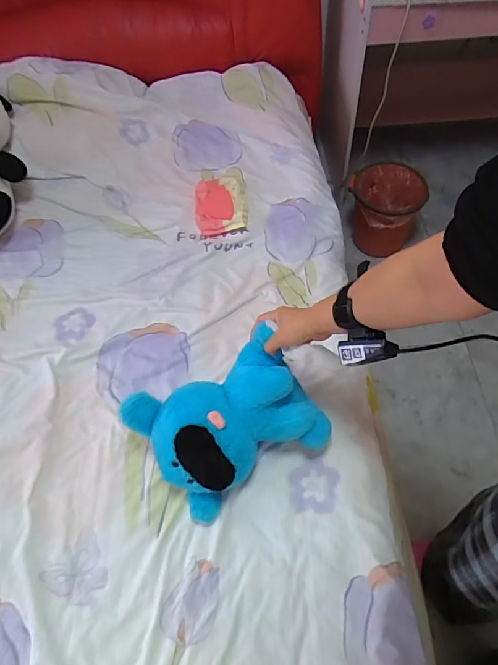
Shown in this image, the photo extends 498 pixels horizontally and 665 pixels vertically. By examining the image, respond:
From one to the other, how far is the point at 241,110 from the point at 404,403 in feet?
3.16

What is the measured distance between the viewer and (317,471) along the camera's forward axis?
754 millimetres

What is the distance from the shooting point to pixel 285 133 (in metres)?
1.09

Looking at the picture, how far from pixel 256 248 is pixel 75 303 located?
397mm

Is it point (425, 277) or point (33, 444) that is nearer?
point (425, 277)

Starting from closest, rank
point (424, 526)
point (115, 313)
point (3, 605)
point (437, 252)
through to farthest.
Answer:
point (437, 252), point (3, 605), point (115, 313), point (424, 526)

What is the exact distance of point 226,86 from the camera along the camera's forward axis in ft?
3.92

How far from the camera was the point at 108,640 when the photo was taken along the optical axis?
0.68m

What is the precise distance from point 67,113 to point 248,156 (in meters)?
0.48

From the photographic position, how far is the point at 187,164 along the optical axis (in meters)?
1.13

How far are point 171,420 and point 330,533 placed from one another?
0.30 metres

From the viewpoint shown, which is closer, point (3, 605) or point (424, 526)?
point (3, 605)

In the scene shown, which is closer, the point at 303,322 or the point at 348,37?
the point at 303,322

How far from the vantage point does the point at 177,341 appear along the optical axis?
878 mm

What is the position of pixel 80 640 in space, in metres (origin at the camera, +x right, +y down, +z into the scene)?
(-0.224, 0.413, 0.680)

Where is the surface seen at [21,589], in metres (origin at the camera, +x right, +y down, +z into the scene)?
(-0.321, 0.363, 0.717)

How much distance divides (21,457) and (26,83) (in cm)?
94.3

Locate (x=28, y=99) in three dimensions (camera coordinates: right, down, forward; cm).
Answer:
(-58.5, -62.9, 116.8)

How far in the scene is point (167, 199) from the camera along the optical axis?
3.554 feet

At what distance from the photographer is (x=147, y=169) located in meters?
1.14

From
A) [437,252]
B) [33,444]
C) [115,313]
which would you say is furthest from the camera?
[115,313]

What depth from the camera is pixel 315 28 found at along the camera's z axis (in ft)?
4.97

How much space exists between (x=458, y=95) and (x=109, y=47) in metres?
1.19
